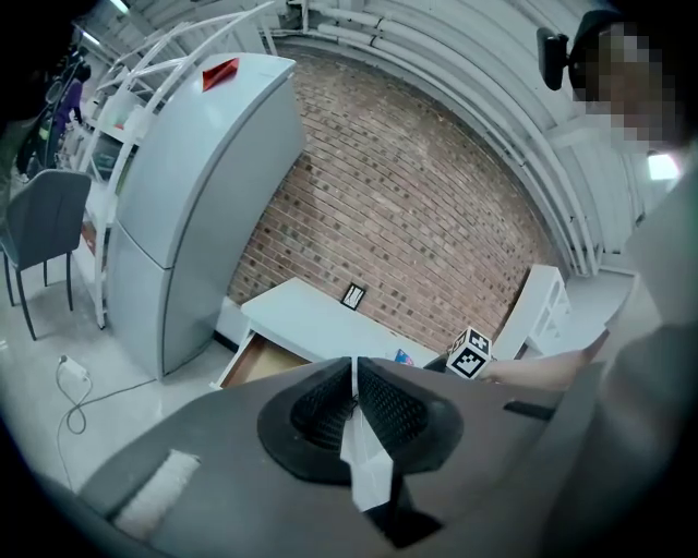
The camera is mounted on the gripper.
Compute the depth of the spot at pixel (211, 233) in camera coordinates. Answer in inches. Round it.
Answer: about 22in
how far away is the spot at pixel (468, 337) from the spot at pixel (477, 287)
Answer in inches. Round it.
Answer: about 46in
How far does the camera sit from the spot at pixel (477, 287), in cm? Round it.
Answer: about 115cm
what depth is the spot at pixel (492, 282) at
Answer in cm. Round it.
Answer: about 116cm
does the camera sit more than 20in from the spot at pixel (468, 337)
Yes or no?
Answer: no
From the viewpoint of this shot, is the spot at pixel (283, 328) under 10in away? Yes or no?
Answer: no
